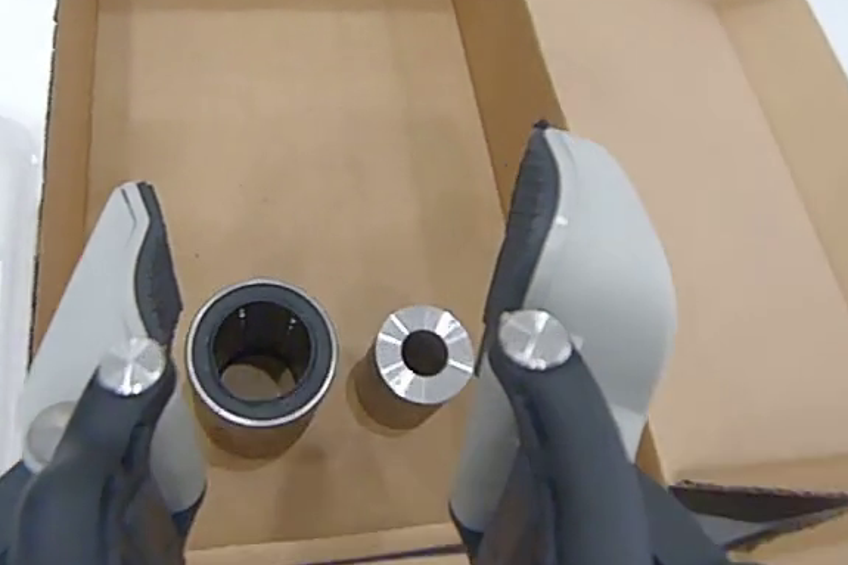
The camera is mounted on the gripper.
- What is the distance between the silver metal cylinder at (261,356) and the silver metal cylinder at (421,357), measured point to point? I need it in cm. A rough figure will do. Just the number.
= 6
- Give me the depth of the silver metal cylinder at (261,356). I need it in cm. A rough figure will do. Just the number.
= 29
